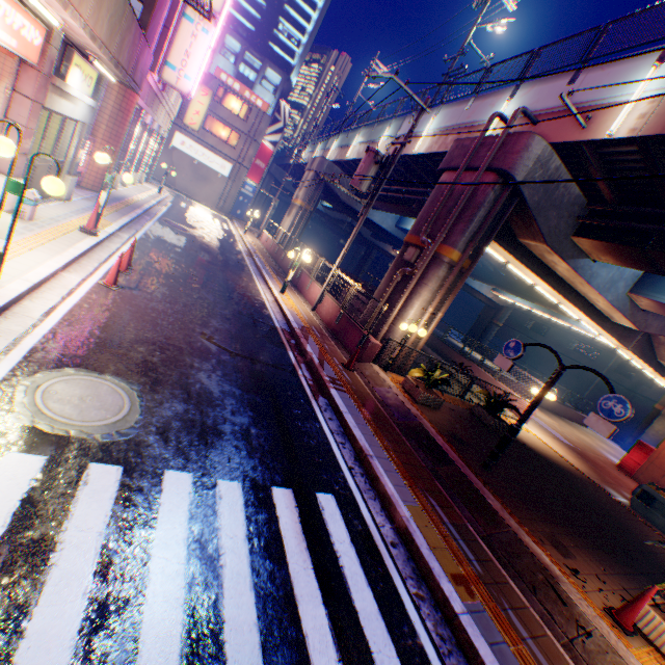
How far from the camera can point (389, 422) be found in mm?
8516

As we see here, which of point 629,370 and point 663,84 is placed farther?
point 629,370

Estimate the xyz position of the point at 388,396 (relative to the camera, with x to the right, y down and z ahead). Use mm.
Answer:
(1648, 1895, 9859)

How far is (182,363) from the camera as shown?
645cm

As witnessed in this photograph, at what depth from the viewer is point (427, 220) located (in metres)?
13.5

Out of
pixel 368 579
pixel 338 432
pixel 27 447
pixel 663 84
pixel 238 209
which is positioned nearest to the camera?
pixel 27 447

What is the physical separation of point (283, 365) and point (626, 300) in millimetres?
16618

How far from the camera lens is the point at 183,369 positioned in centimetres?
628

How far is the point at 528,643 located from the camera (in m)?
4.32

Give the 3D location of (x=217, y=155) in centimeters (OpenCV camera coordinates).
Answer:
(-1278, -1971, 3700)

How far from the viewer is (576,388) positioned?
44312 millimetres

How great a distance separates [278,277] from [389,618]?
17095 mm

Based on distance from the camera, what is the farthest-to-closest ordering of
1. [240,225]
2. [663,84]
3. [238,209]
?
1. [238,209]
2. [240,225]
3. [663,84]

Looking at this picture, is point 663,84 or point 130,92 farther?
point 130,92

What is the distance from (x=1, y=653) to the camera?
2.21 m

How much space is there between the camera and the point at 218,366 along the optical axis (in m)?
7.06

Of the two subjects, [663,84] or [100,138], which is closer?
[663,84]

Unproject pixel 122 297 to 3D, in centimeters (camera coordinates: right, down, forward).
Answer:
(-481, -79, 759)

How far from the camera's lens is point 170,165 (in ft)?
117

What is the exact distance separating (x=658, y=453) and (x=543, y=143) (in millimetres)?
18342

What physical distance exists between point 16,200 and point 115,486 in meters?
8.37

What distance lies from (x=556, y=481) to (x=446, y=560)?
26.8 ft

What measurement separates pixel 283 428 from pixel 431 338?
19515 mm
